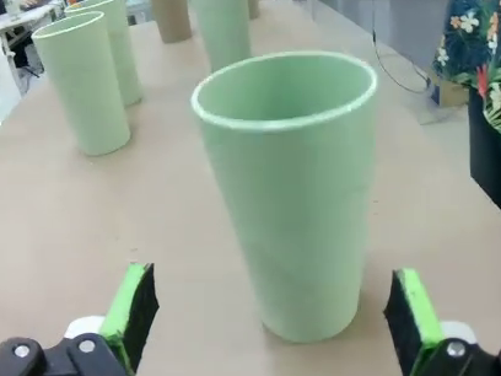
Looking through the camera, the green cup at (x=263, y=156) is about 0.18 meters away.
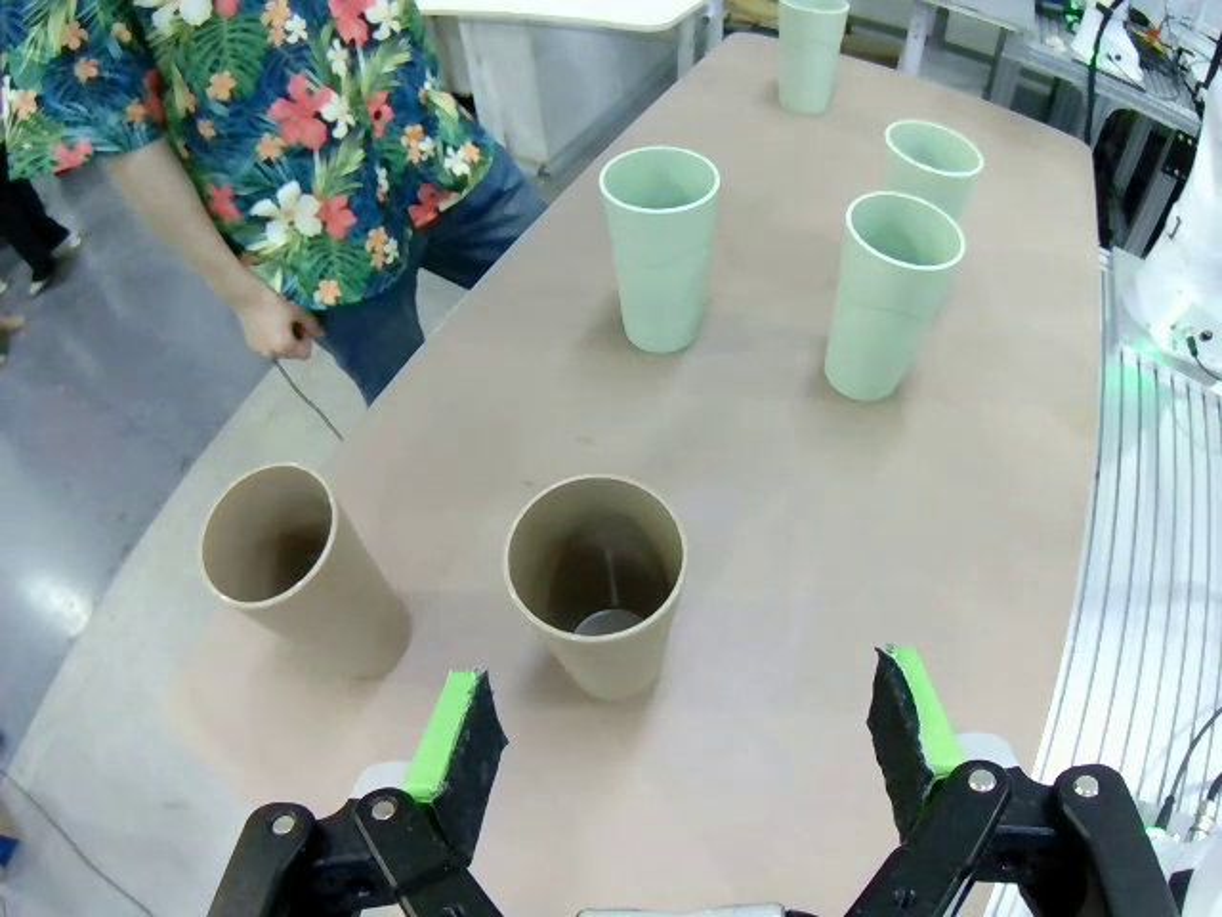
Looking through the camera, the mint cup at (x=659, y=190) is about 0.52 meters away.
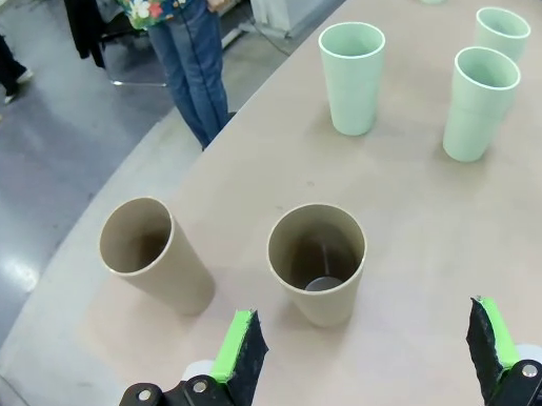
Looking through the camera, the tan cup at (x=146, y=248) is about 0.39 meters away.
